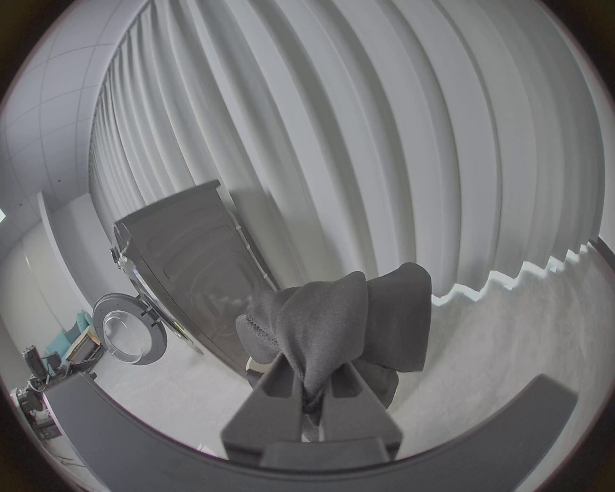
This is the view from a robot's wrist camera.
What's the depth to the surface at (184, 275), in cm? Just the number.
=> 42.7
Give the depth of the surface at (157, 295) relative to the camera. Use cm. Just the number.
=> 34.5
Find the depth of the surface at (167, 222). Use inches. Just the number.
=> 15.8
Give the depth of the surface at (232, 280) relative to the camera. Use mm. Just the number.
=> 586
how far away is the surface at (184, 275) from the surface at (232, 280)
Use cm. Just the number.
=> 18.9
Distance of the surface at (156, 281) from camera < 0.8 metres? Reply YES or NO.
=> YES
